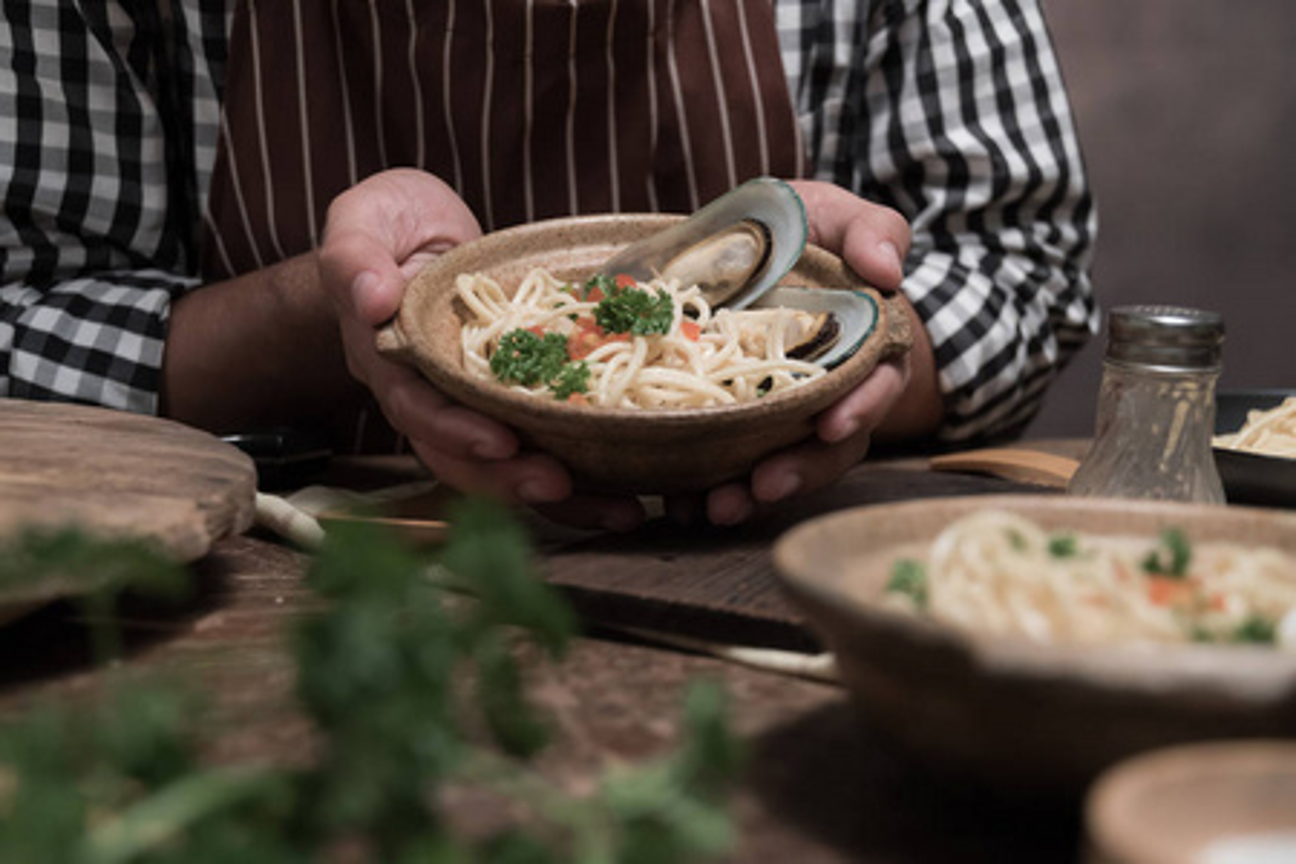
In this picture, how far from the camera is the bowl of noodles at (620, 372)? Use m.
=> Around 0.823 meters.
Given 0.43 meters, is the mussel shell at (721, 220) nearer the camera than that? (Y/N)
=> N.
From where this photo was taken, how far away is the seafood noodle dish at (635, 341)? Use m.
=> Around 0.822 meters.
Depth of the spot at pixel (796, 275) from the viewer? Use m.
=> Around 0.863 meters.
Given the spot at pixel (1049, 692) and the spot at pixel (496, 171), return the one closer to the camera.
=> The spot at pixel (1049, 692).
how far the bowl of noodles at (620, 372) from the seafood noodle dish at (635, 341)
Use m.
=> Around 0.014 meters.
So how far away from us is the spot at pixel (658, 338) in this picture? Use m.
=> Around 0.823 meters.
Can you estimate how far the mussel shell at (721, 220) is from the spot at pixel (796, 275)? Use m.
=> Around 0.038 meters.
